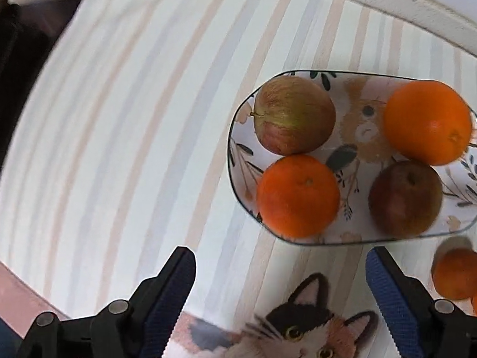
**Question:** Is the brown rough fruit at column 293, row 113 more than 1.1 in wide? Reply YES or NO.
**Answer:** YES

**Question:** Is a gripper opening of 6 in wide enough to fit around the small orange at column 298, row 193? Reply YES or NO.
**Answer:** YES

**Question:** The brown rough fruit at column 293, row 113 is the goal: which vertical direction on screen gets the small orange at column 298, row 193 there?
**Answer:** Up

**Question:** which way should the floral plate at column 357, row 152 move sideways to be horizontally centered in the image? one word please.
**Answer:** Left

